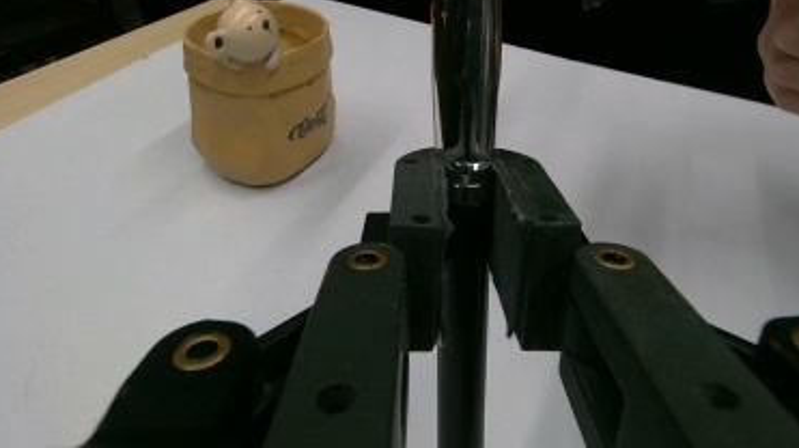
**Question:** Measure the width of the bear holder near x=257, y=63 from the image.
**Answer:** 7.2 cm

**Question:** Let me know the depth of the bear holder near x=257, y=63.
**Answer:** 21.9 cm

